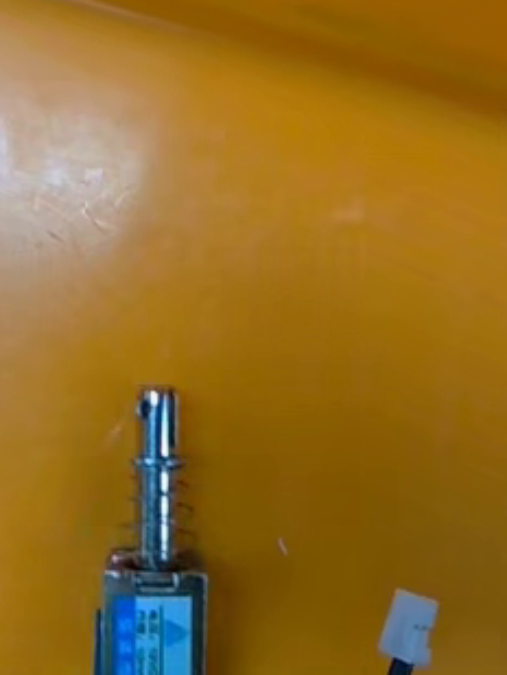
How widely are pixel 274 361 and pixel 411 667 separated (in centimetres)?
4.9

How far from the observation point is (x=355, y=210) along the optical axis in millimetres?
126

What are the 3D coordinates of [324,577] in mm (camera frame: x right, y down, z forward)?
(10, 35, 125)

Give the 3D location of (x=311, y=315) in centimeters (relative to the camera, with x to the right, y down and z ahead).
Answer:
(0.8, -0.3, 12.5)

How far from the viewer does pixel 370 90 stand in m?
0.126

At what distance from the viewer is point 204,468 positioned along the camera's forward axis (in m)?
0.123

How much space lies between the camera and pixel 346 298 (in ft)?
0.412

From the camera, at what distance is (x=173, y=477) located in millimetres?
117

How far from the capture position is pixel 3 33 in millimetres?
120

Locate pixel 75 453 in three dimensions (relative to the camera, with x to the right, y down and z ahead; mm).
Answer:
(-26, 17, 121)

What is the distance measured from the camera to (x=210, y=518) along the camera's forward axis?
12.3 centimetres

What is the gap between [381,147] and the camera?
12.6 cm

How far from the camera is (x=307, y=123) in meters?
0.125

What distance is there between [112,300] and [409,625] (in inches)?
2.51

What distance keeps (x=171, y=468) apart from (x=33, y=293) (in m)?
0.032

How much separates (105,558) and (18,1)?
0.264 feet

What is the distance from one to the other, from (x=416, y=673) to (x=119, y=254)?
0.244 ft

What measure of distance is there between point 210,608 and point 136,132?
0.069 m
